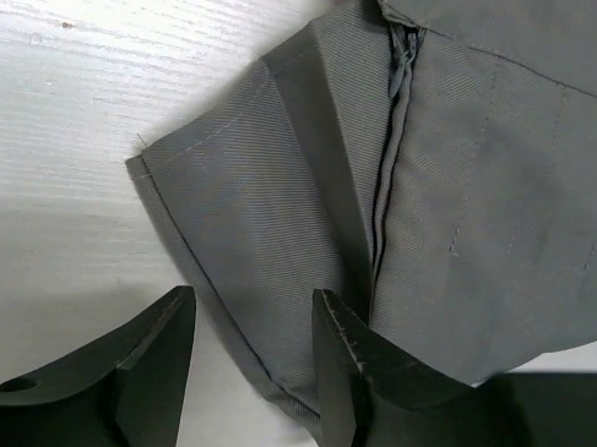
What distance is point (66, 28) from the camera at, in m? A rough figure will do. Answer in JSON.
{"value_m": 0.15}
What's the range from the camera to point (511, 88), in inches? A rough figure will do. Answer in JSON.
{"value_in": 8}
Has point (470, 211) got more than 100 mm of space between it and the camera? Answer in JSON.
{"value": true}
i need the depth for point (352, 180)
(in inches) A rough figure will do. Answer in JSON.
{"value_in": 7}
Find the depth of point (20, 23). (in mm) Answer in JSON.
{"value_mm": 140}
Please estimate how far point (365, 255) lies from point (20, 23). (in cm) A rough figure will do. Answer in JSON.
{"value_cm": 14}
